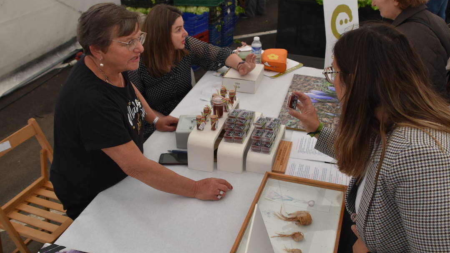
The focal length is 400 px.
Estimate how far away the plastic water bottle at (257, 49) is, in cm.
324.8
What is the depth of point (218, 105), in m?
2.169
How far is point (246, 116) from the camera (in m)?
2.172
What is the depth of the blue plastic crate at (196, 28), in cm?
528.1
